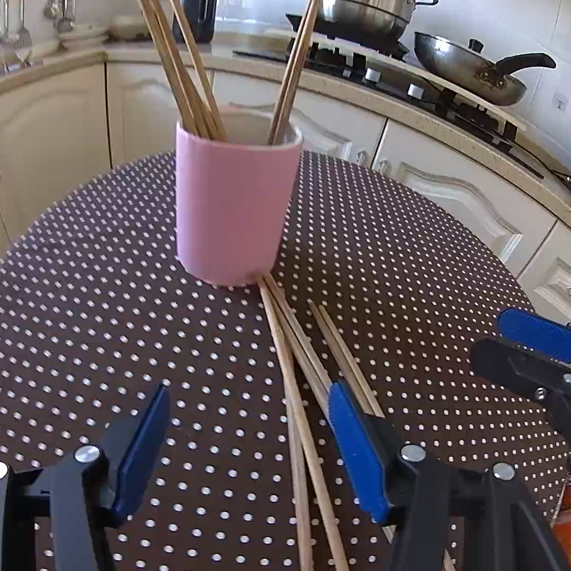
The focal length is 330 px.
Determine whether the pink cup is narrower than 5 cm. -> no
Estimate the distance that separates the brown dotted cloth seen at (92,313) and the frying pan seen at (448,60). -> about 81.4 cm
